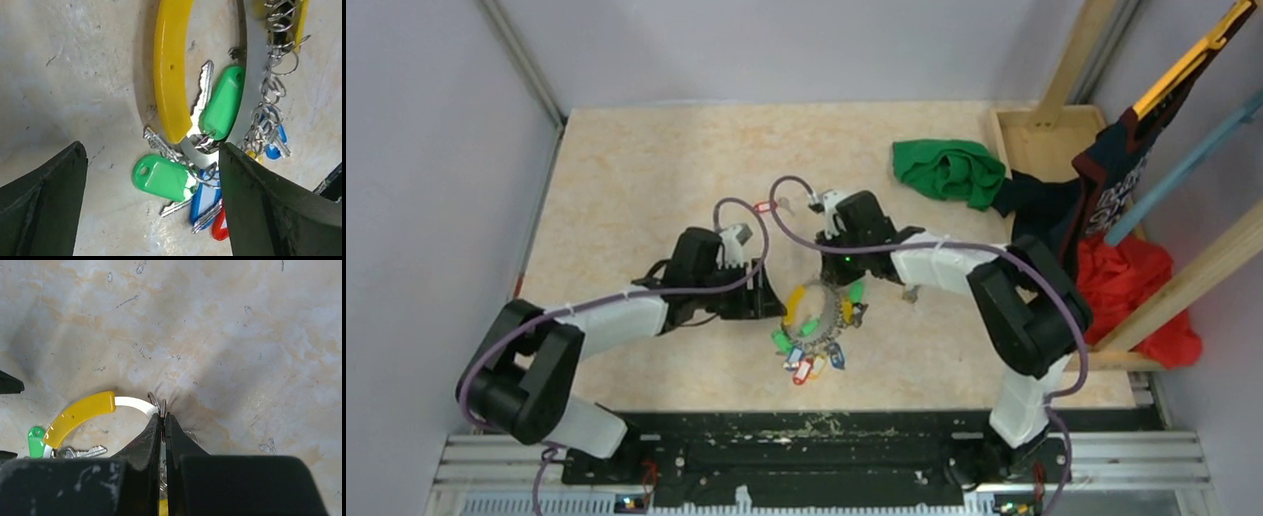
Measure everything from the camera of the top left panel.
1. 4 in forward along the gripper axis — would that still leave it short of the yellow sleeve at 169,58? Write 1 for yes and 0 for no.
0
